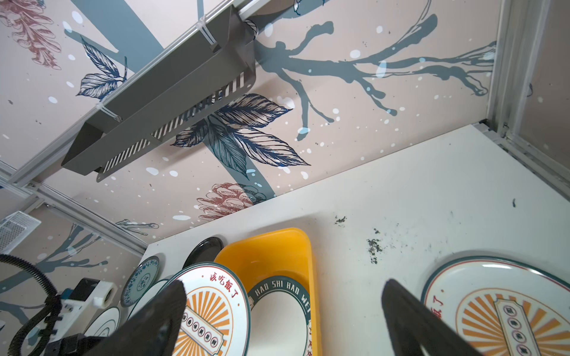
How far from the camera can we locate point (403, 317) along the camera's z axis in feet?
0.260

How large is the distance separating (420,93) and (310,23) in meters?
0.274

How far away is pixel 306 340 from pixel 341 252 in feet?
0.514

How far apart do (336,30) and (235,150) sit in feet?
1.133

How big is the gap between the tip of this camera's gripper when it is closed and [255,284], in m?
0.405

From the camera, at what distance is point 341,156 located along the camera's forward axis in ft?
1.793

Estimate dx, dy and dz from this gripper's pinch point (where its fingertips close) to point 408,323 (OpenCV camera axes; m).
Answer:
(0.047, 0.002, -0.019)

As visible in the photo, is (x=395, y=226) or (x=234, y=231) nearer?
(x=395, y=226)

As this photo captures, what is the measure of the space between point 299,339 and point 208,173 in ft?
1.487

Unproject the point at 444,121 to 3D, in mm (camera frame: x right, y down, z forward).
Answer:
(381, -120, 472)

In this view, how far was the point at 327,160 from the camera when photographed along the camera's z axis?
556 millimetres

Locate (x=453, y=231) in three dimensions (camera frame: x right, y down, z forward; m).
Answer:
(0.292, 0.089, 0.342)

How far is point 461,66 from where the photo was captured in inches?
15.66

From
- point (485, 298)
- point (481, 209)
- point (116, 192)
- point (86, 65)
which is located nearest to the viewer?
point (485, 298)

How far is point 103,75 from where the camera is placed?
0.431 metres

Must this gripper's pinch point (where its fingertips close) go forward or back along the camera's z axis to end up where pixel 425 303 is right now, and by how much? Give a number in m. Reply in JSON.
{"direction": "forward", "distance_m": 0.199}

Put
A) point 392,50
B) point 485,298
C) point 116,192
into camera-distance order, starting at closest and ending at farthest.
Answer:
point 485,298 → point 392,50 → point 116,192

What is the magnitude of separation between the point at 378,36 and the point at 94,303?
0.631 m

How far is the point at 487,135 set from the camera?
43.2 centimetres

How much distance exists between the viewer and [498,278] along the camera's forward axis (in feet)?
0.923

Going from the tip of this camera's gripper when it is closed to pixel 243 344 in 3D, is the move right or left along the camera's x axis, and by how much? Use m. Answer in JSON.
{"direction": "left", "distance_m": 0.055}

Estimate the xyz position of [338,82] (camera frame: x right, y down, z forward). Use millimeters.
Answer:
(118, -187, 429)

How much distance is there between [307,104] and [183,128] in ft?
0.888

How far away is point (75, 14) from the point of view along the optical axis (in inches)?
14.40

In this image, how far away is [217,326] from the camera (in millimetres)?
302

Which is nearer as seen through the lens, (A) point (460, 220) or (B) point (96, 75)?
(A) point (460, 220)
